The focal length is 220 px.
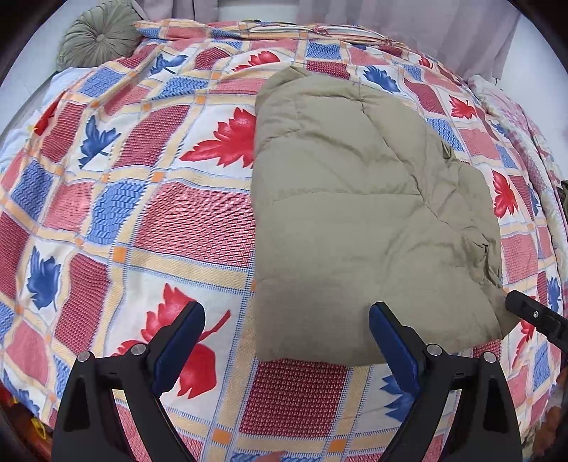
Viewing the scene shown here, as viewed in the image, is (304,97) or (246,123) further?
(246,123)

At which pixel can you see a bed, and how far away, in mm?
[148,220], 230 mm

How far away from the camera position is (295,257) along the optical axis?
153mm

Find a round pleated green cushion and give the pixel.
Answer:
(97, 36)

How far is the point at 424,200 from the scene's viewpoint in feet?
0.531

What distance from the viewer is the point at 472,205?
19.0 cm

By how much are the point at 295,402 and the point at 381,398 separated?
0.097 metres

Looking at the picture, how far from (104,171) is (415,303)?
0.444 meters

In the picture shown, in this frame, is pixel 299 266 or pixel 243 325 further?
pixel 243 325

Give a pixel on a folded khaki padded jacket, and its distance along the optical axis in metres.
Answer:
[358,213], 0.156 metres

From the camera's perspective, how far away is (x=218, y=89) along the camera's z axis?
0.327 m

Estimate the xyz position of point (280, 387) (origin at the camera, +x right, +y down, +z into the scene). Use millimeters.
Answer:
(-6, 143, 186)

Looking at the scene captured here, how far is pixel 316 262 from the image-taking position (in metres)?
0.149

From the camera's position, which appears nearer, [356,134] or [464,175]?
[356,134]

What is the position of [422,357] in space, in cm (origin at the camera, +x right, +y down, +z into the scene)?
(5.3, 4.4, 6.4)

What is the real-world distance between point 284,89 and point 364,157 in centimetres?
13.8

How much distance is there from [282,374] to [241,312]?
7.7 centimetres

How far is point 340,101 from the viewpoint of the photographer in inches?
7.33

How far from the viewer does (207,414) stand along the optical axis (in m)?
0.165

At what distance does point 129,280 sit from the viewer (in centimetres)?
20.8
